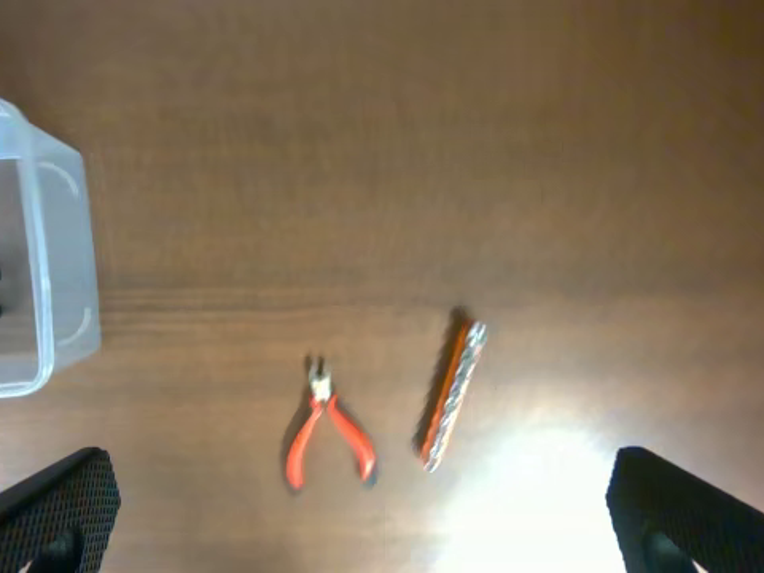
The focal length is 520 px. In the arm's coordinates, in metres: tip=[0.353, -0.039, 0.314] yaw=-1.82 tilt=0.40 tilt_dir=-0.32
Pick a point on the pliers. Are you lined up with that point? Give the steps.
Pliers: pixel (322, 395)
Spot straight below the gripper: (344, 315)
Offset right in the picture ≈ -0.018 m
Offset up in the picture ≈ -0.064 m
Picture right, in the arm's axes = (cos(yaw), sin(yaw)) = (cos(-1.82), sin(-1.82)) = (-0.247, -0.969)
Picture up, in the arm's axes = (-sin(yaw), cos(yaw)) = (0.969, -0.247)
Move = offset right × picture right + offset up × picture up = -0.018 × (-0.247, -0.969) + (-0.064) × (0.969, -0.247) = (-0.058, 0.033) m
Target = tip + move = (0.353, -0.039) + (-0.058, 0.033) = (0.295, -0.006) m
Length of the move = √((-0.058)² + 0.033²) = 0.067 m
Lined up (within 0.02 m)? 0.067 ≥ 0.02, so no
